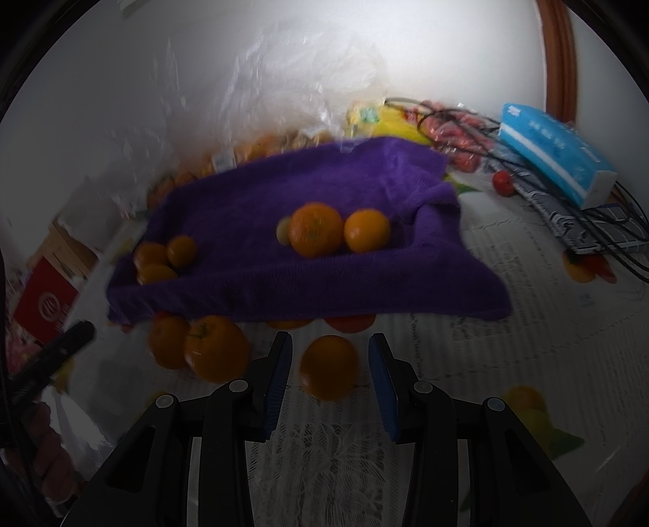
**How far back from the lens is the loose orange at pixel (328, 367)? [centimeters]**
The depth is 11.7 cm.

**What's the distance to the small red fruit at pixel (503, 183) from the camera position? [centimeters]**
It's roughly 20.1 cm from the lens.

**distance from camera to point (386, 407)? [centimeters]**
That's 7.6 cm.

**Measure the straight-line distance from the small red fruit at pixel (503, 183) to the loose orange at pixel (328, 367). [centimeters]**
~24.4 cm

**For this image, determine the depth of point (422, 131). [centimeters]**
It's 26.7 cm away.

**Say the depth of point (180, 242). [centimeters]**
Maybe 22.2 cm.

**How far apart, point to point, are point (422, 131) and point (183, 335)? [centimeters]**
About 33.9 cm.

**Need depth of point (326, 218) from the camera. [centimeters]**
The depth is 17.8 cm.

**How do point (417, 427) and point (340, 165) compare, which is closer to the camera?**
point (417, 427)

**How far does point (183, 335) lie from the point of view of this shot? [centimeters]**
About 15.5 cm.

